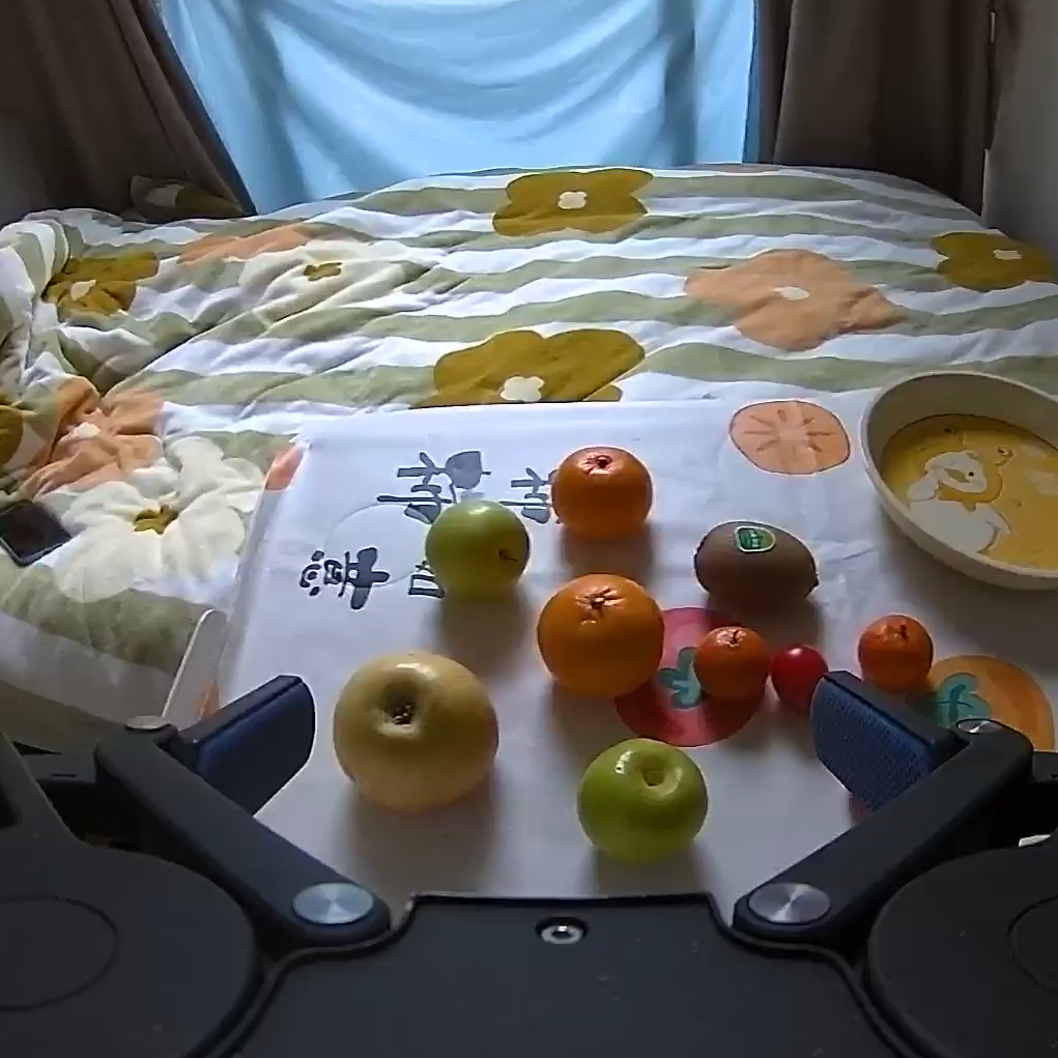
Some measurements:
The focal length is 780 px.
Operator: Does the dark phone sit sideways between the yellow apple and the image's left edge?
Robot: Yes
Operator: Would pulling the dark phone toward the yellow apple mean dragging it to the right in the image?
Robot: Yes
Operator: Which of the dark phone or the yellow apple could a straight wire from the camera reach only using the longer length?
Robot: The dark phone
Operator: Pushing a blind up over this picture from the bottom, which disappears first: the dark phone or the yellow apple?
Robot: The yellow apple
